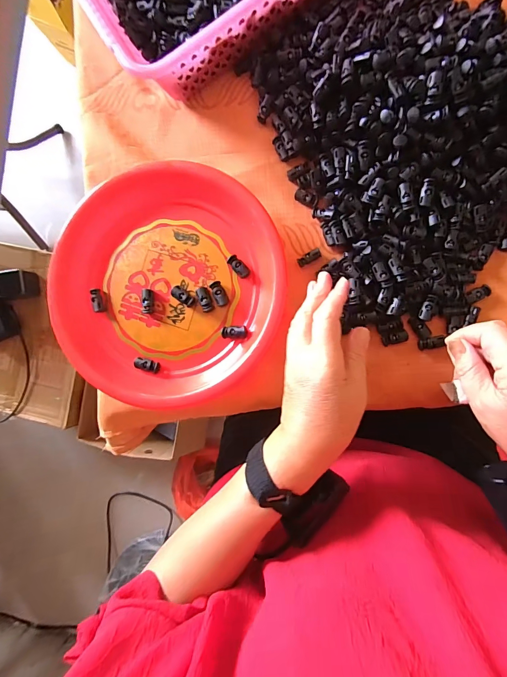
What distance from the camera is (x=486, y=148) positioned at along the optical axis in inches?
12.05

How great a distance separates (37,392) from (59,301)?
0.502m

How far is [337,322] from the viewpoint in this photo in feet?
0.891

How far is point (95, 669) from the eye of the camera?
21.6 cm

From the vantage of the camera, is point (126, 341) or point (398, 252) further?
point (126, 341)

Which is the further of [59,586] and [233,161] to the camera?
[59,586]

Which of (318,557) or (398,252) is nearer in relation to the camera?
(318,557)

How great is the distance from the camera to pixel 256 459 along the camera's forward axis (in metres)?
0.290

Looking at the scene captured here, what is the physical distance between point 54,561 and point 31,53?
1377mm

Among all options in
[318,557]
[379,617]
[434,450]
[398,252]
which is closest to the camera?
[379,617]

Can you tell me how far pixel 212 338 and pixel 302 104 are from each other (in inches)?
10.68

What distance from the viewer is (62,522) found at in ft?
3.284

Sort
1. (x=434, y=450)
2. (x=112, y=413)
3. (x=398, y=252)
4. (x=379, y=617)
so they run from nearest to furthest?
(x=379, y=617) → (x=398, y=252) → (x=434, y=450) → (x=112, y=413)

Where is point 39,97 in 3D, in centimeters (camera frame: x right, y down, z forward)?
(-53.5, -60.9, 90.1)

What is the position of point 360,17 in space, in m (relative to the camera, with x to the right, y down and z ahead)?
(0.113, -0.332, 0.339)

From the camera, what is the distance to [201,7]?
352 millimetres

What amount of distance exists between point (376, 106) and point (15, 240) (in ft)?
4.250

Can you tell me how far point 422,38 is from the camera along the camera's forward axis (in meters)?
0.314

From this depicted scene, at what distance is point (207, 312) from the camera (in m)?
0.366

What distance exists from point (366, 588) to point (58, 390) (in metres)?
0.744

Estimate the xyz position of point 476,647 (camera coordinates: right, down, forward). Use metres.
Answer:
(0.130, 0.180, 0.179)

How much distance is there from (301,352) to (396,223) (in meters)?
0.176

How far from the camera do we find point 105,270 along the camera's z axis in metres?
0.408
